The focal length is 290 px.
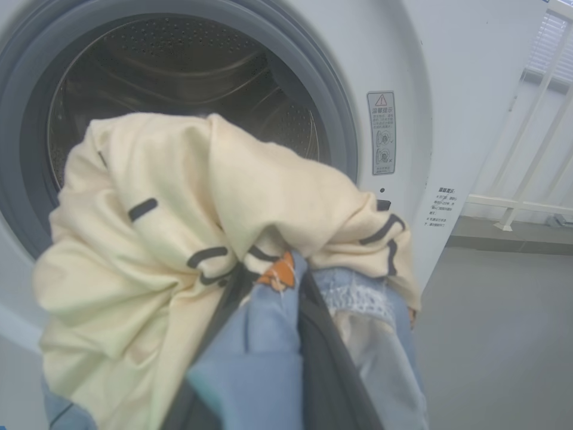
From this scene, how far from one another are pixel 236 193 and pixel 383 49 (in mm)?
239

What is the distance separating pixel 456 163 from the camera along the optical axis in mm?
299

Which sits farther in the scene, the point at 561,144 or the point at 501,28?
the point at 561,144

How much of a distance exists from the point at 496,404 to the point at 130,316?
871 millimetres

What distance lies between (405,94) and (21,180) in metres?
0.343

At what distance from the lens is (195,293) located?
8.7 cm

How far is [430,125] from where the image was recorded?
0.911 feet

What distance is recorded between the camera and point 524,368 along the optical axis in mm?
760

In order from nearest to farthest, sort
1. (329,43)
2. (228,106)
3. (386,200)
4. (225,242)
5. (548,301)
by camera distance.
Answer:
1. (225,242)
2. (329,43)
3. (386,200)
4. (228,106)
5. (548,301)

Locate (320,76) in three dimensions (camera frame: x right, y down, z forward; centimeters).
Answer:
(2.9, -11.6, 25.3)

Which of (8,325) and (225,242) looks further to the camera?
(8,325)

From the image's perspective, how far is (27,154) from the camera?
9.53 inches

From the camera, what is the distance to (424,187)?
0.305 metres

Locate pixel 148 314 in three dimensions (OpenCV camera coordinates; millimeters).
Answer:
(-44, 32, 90)

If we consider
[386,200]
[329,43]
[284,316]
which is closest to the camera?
[284,316]

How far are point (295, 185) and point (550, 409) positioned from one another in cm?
96.7

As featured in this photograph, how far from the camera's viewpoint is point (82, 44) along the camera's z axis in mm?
217

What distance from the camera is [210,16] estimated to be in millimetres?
219

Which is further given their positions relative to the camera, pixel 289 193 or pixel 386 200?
pixel 386 200

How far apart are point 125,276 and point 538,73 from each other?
175.9 centimetres

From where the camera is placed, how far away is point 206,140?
0.086 metres

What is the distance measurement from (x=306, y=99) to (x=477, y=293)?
113.3cm

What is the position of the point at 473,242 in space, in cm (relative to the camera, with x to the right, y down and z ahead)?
(92.0, 13.6, 143.4)
